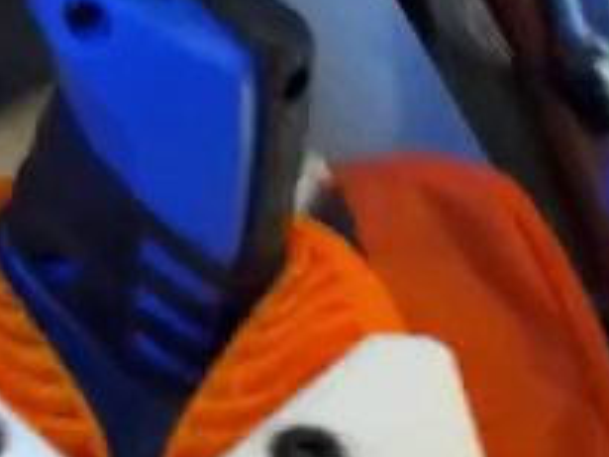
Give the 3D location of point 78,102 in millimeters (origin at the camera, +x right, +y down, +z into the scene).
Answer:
(-35, -20, 166)

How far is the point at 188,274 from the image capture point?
172 mm

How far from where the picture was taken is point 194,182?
168 mm

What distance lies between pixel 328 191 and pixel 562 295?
0.108m

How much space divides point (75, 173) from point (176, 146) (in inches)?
0.69

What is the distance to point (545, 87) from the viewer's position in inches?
54.16

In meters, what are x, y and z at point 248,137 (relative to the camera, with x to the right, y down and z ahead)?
(-0.009, -0.014, 0.165)

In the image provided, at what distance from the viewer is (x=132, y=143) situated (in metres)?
0.168

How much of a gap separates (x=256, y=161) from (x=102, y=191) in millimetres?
25

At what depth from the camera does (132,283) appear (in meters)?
0.174

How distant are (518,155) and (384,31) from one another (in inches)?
56.28

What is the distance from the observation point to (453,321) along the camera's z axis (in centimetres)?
49.5

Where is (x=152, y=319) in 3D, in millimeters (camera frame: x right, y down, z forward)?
(-25, 15, 175)

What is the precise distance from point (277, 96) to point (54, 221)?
4.2 centimetres

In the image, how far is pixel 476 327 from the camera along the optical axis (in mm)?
497

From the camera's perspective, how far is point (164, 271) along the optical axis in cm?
17.2

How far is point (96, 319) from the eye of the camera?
0.577 ft
